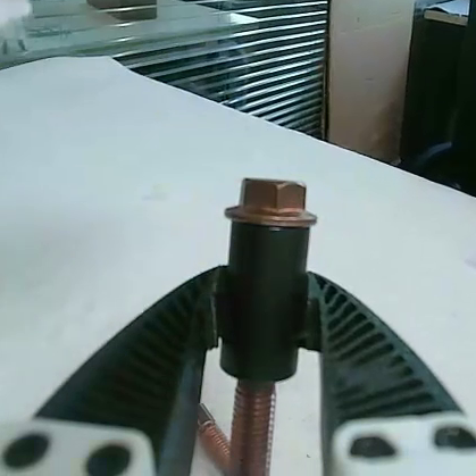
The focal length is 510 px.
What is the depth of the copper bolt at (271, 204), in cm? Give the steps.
Actual size ≈ 1.2 cm
Edge pixels: (270, 225), (274, 179)
Size in pixels = √((274 − 270)² + (225 − 179)²) = 46 px
Depth = focal length × actual size / size in pixels = 510 × 1.2 / 46 = 13.3 cm
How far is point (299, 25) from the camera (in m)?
1.251
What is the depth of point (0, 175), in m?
0.464
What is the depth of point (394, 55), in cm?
159.5
